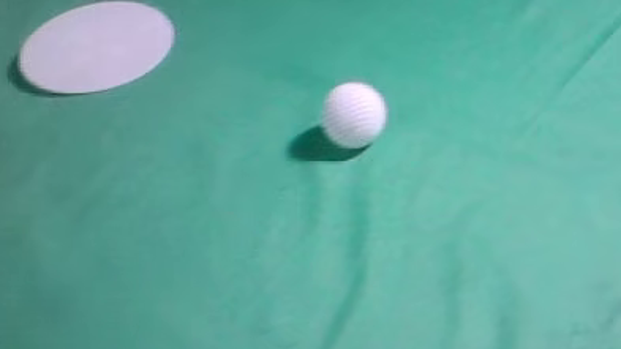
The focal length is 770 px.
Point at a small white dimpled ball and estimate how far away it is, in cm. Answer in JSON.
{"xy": [356, 109], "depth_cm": 47.7}
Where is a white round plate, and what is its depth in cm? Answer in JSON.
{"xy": [100, 46], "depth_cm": 63.9}
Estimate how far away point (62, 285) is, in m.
0.440
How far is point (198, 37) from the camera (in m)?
0.649
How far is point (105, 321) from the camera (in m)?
0.414
